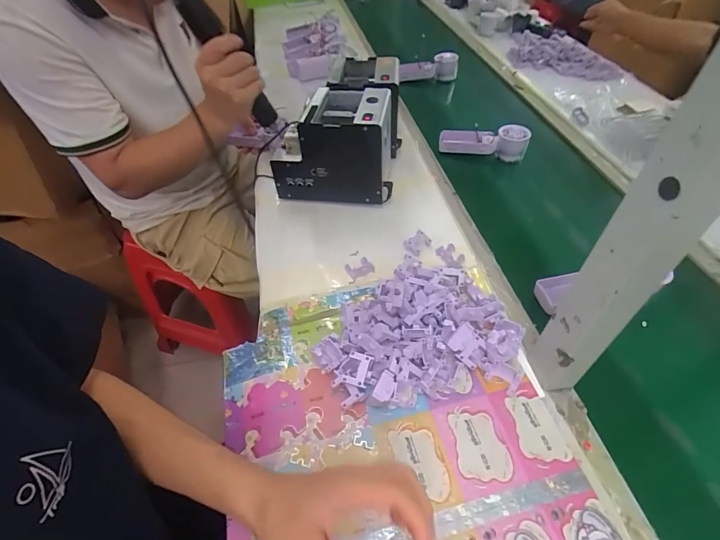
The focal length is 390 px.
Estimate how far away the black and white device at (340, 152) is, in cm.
68.1
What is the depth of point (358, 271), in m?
0.559
